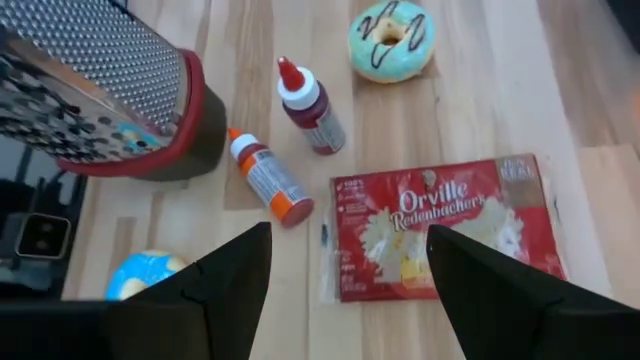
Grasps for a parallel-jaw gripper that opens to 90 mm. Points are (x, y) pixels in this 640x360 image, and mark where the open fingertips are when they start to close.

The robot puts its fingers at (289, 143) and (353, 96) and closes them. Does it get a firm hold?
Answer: No

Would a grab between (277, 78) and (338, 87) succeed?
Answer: Yes

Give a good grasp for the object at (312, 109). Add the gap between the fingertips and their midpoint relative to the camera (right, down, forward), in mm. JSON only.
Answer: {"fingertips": [[274, 114], [333, 78]], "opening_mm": 51, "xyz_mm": [-12, -62, 239]}

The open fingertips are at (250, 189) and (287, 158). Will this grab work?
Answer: Yes

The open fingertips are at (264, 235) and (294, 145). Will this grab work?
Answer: No

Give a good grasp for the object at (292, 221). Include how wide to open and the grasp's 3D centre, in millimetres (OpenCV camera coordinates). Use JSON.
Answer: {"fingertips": [[255, 198], [295, 166]], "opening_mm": 48, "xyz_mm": [-42, 1, 308]}

